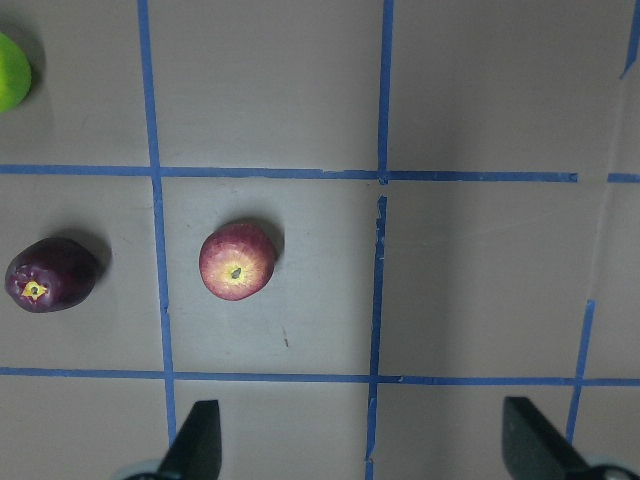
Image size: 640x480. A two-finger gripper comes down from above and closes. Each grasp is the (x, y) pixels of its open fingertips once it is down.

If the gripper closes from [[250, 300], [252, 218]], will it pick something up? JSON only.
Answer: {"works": true}

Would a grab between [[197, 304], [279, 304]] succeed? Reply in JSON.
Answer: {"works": false, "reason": "slips"}

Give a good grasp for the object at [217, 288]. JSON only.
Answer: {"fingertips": [[200, 235], [275, 282]]}

